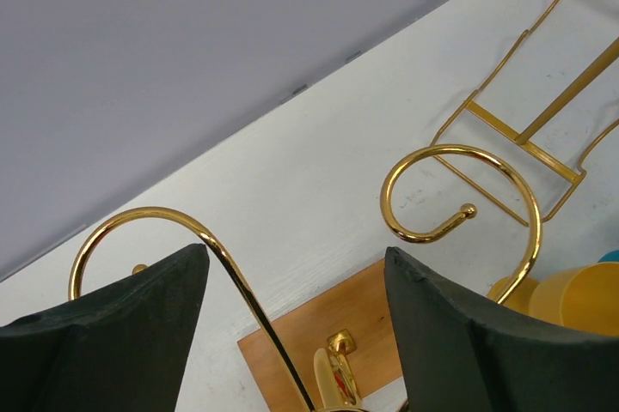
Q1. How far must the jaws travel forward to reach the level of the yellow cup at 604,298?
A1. Around 2.2 inches.

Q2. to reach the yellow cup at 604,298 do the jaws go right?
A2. Yes.

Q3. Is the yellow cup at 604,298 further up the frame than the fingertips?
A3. No.

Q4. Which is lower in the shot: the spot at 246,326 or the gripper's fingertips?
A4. The spot at 246,326.

